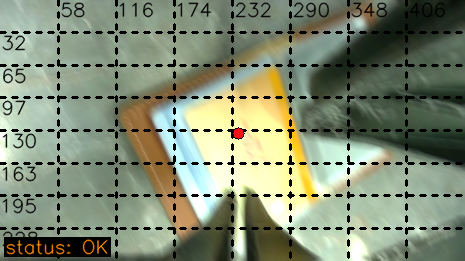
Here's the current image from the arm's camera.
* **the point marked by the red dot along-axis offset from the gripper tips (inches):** 1.6
